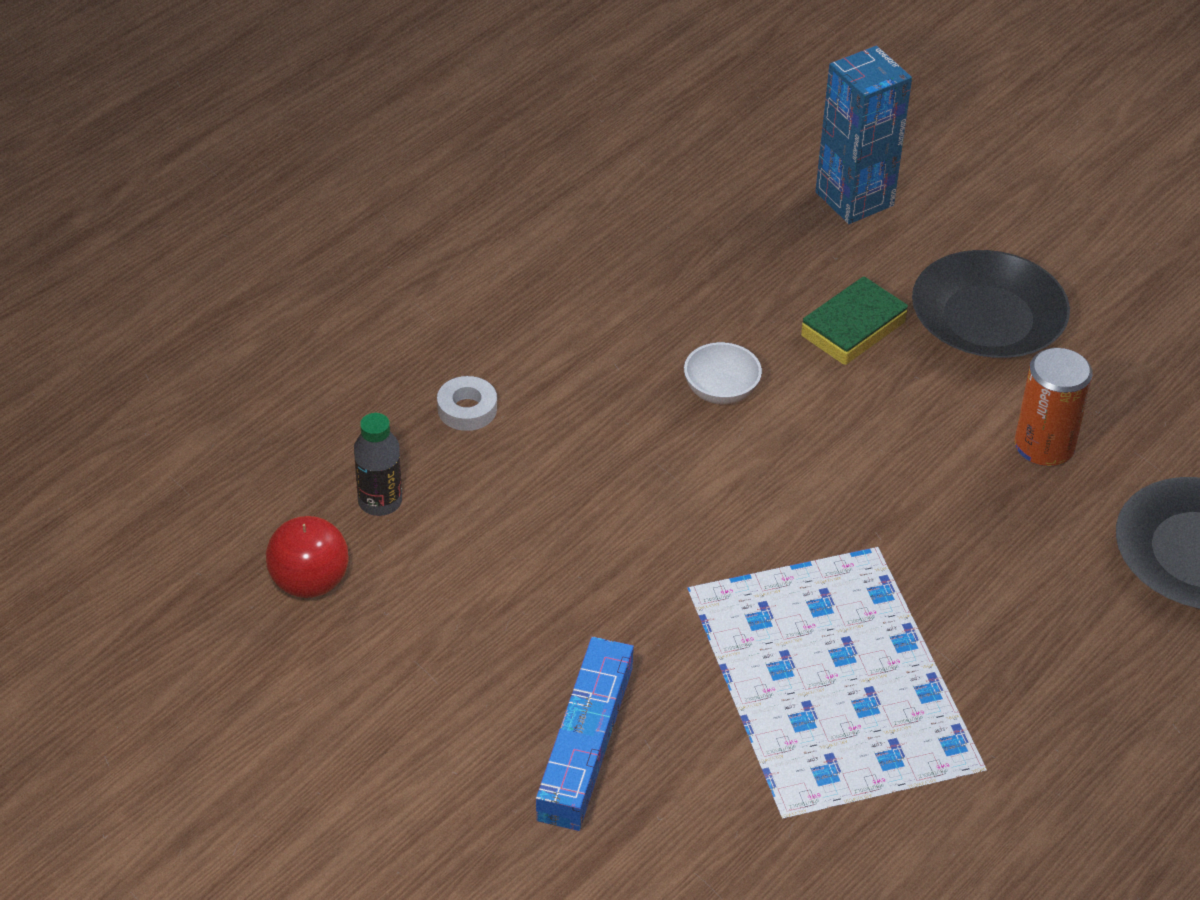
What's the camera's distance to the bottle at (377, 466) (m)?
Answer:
2.52 m
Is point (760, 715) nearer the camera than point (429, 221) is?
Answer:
yes
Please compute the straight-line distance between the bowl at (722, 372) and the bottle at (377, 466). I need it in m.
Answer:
0.43 m
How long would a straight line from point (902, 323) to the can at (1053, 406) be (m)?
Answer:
0.27 m
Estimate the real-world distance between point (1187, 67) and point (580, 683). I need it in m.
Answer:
1.30 m
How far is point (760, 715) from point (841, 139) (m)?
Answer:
0.78 m
